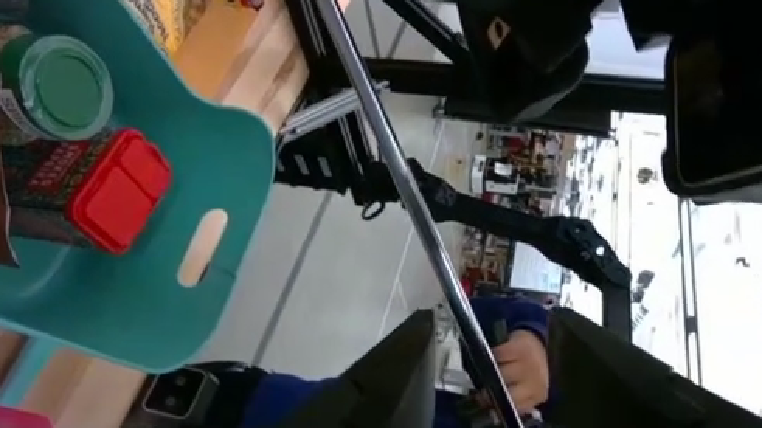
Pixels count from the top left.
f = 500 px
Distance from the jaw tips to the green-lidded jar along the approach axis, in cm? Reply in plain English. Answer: The green-lidded jar lies ahead of the gripper tips, along the gripper axis, by 12cm.
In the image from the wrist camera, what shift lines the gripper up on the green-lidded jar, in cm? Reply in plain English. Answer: In the wrist camera view, aligning the jaws with the green-lidded jar takes a move of 18cm left and 4cm up.
